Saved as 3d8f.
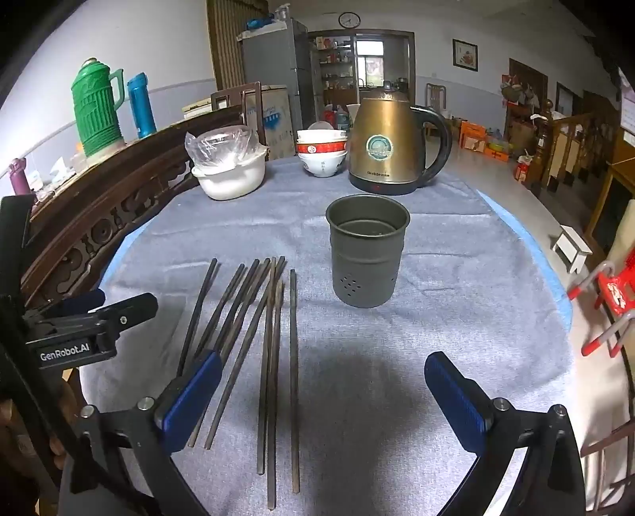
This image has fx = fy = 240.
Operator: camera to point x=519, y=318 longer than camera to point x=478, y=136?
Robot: No
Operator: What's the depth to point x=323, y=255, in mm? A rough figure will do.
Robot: ~340 millimeters
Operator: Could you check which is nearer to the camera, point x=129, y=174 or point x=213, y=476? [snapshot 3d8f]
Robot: Point x=213, y=476
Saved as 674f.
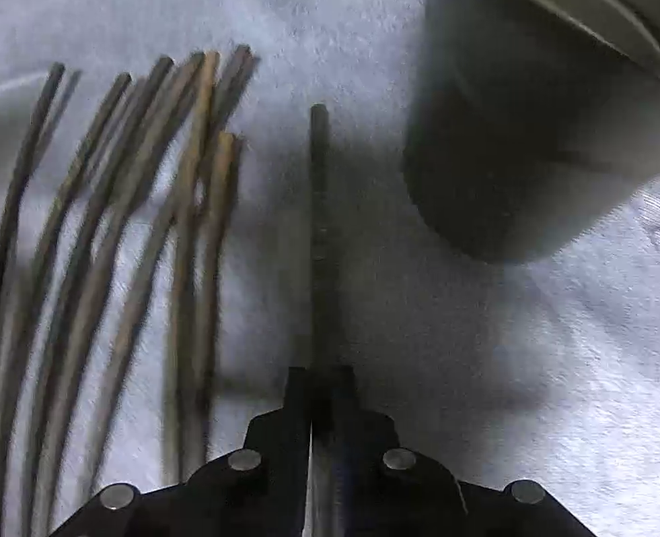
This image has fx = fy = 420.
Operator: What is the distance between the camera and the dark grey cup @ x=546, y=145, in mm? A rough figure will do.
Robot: ~69 millimeters
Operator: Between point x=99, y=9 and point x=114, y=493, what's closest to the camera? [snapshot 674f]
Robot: Point x=114, y=493
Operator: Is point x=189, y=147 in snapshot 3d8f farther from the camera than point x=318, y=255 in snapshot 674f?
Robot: Yes
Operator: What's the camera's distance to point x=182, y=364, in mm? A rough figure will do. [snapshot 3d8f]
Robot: ~226 millimeters
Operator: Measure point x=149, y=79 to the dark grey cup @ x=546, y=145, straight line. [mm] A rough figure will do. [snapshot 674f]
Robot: ~161 millimeters
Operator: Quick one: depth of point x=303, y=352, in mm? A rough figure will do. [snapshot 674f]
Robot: ~124 millimeters
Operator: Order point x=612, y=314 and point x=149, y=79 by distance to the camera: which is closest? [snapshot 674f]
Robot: Point x=612, y=314
